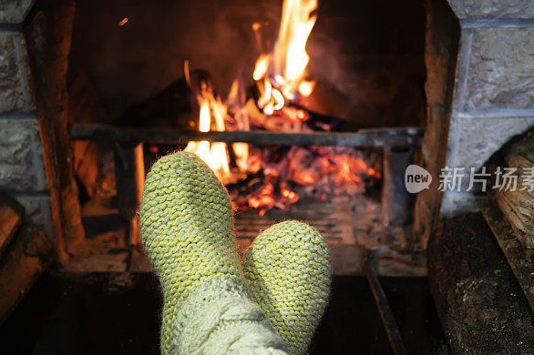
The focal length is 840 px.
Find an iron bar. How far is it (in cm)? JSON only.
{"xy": [250, 136], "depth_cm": 127.0}
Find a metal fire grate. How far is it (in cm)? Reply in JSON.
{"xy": [250, 222], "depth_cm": 138.4}
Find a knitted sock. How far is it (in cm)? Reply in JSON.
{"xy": [289, 280], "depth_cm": 95.3}
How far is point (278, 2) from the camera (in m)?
1.445
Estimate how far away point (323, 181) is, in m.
1.484
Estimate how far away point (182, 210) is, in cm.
94.6
